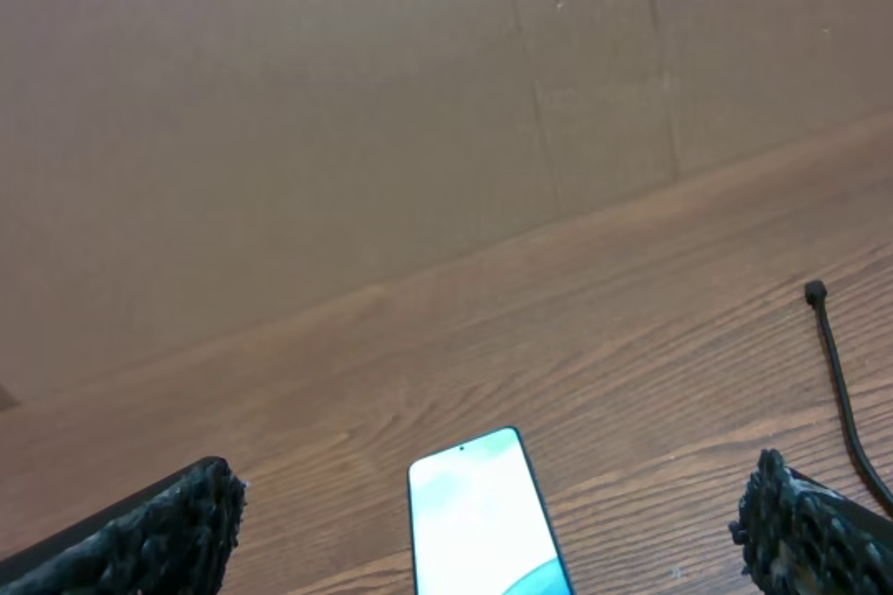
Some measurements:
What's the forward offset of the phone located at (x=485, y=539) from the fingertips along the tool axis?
0.126 metres in the pointing direction.
